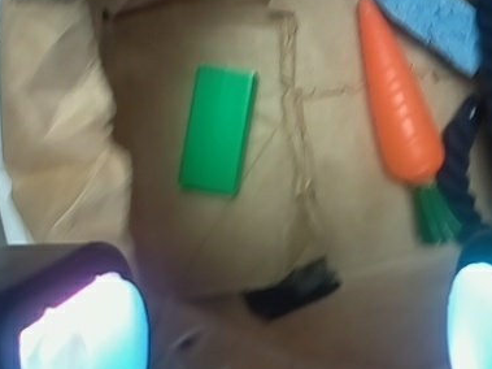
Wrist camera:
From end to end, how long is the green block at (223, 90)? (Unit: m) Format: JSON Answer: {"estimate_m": 0.062}
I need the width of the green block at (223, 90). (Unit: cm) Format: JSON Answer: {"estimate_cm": 3.0}
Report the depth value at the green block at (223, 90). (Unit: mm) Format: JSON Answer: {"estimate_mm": 215}
